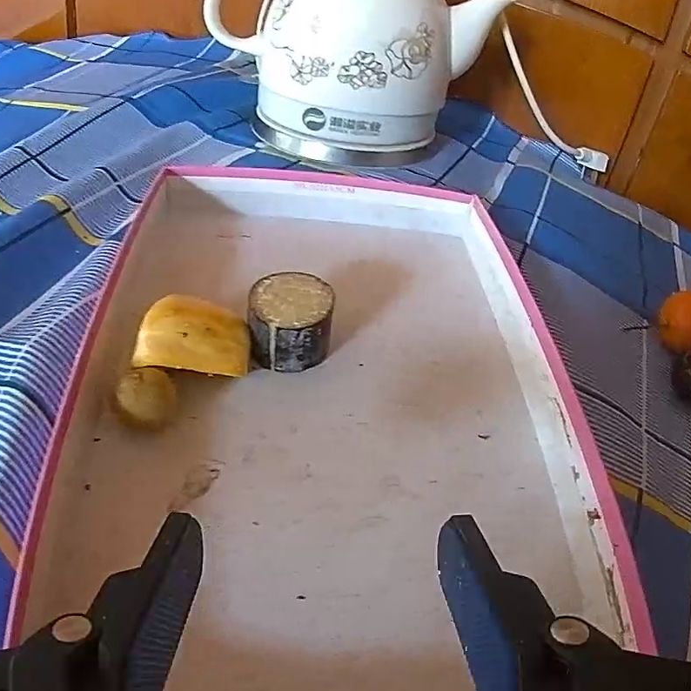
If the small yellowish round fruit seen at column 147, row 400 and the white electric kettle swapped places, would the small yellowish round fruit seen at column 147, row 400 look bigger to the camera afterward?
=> no
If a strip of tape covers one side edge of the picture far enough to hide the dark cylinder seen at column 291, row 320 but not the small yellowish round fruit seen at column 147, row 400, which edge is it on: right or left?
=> right
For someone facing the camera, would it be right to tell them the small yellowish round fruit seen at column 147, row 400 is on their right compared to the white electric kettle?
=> yes
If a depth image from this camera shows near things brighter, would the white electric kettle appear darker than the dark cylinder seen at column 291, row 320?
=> yes
